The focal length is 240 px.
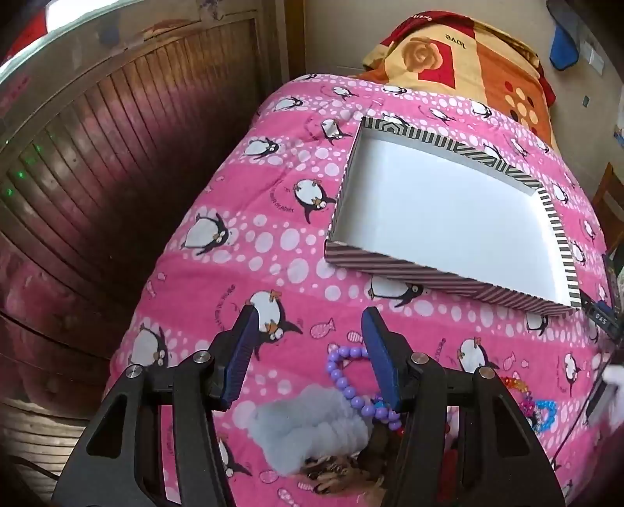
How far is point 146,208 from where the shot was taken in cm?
31.1

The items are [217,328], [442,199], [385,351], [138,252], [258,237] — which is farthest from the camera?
[138,252]

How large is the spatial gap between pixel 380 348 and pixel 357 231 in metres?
0.158

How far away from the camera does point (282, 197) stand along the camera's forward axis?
25.4 centimetres

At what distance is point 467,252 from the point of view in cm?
21.8

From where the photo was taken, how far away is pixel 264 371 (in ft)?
0.553

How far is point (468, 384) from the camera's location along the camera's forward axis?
62 mm

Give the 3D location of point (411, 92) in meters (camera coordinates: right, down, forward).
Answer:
(0.211, -0.334, 0.378)

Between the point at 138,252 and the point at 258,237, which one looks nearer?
the point at 258,237

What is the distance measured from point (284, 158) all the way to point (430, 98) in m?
0.348

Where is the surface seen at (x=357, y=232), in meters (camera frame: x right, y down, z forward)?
(0.048, -0.023, 0.232)

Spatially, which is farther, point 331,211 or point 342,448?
point 331,211

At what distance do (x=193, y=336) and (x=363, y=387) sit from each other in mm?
145

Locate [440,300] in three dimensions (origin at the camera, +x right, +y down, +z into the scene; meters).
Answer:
(0.121, 0.041, 0.195)

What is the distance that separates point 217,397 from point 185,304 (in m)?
0.157

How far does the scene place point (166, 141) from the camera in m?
0.311

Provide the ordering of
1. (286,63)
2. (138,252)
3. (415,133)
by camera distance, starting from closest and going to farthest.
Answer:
1. (415,133)
2. (138,252)
3. (286,63)

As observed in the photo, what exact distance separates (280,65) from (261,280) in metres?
0.672

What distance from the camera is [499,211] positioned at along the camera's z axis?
24.9 centimetres

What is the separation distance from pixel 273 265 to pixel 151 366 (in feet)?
0.490

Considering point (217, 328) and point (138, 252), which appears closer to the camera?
point (217, 328)

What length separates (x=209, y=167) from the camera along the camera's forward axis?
17.95 inches

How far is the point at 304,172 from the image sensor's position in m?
0.275
